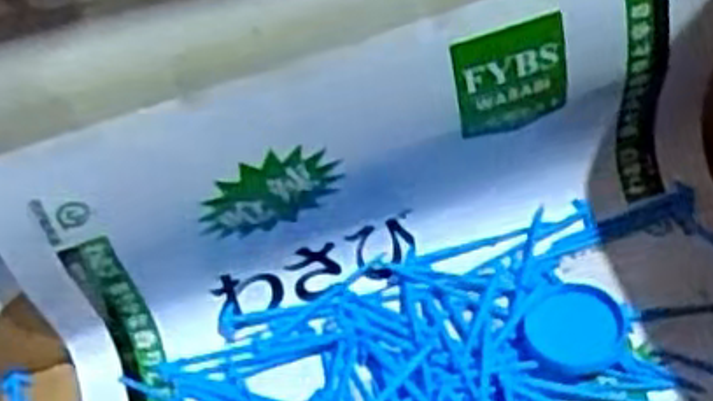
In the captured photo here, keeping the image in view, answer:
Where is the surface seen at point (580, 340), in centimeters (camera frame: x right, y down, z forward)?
(17.1, 10.7, 85.9)

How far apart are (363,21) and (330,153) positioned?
4.15 inches

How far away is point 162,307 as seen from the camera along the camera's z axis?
884 millimetres

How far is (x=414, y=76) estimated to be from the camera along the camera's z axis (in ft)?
2.574

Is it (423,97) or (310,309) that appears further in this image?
(310,309)

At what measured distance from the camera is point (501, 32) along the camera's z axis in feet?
2.604

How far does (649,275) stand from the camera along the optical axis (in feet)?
2.982

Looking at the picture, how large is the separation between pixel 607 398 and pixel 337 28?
0.344 metres

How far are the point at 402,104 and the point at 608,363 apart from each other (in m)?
0.253

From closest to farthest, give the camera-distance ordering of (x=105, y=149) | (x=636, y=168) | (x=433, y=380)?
1. (x=105, y=149)
2. (x=433, y=380)
3. (x=636, y=168)

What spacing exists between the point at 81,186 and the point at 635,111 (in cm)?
43.2

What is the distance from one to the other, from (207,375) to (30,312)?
137mm

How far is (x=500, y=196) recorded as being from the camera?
918 millimetres

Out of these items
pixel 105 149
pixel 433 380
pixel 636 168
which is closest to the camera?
pixel 105 149

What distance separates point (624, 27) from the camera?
825 millimetres

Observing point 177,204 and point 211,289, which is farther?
point 211,289

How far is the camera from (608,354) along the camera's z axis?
848 millimetres

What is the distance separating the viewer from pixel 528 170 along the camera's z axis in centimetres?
90.2

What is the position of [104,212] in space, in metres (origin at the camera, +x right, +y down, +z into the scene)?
(-0.171, 0.008, 0.789)

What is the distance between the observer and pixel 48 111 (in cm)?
73.6

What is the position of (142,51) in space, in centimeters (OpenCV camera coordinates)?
(-13.7, -9.6, 74.0)

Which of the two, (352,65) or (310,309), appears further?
(310,309)

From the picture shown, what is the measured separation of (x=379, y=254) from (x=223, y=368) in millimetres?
152
